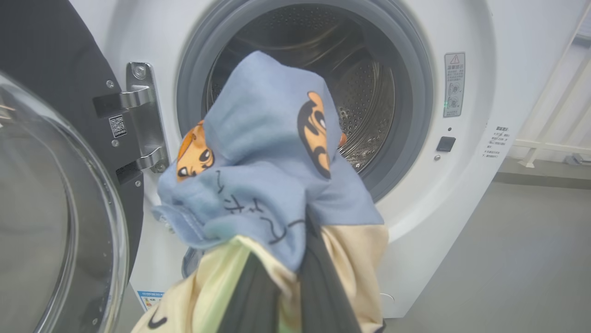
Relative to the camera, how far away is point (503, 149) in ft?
1.003

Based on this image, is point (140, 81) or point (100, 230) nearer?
point (100, 230)

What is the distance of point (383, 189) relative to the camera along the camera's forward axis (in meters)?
0.348

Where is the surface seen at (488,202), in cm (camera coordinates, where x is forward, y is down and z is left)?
(101.4, 19.5, -89.7)

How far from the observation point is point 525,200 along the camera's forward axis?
3.466 feet

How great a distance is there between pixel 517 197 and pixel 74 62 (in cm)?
159.8

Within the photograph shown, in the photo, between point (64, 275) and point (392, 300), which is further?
point (392, 300)

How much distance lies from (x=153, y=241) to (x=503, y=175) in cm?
158.9

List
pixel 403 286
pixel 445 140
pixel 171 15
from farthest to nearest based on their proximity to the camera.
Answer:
pixel 403 286, pixel 445 140, pixel 171 15

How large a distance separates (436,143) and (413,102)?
75 millimetres

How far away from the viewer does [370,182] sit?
0.363 meters

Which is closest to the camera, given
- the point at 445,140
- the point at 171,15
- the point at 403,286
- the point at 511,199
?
the point at 171,15

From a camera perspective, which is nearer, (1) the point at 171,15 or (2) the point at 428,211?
(1) the point at 171,15

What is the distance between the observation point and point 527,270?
0.687 meters

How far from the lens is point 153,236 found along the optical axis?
33.6cm

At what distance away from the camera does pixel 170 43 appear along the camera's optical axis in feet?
0.767

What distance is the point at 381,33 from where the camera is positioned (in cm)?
24.7

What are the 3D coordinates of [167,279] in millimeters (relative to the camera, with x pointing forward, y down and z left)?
(385, 206, 217)

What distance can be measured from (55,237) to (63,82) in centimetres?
13.1

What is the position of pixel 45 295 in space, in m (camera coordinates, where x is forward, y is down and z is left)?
(0.182, 0.118, 0.217)

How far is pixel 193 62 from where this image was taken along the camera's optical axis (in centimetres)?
24.4

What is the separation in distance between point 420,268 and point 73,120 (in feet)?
1.763

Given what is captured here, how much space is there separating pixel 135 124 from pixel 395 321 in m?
0.654
